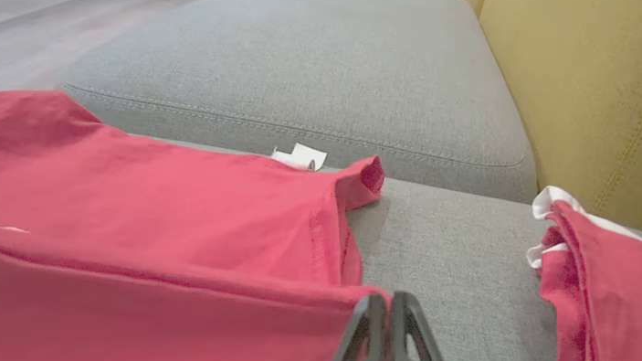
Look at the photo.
The distance between the camera and point x=258, y=188 comes out to 27 cm.
Point x=377, y=124 appears at a camera distance of 48 cm.
Of point x=488, y=22 and point x=87, y=188, the one nearer the lens is point x=87, y=188.
The range from the camera to point x=272, y=84 is 52 cm.
The distance between the lens and point x=264, y=180 is 29 cm.
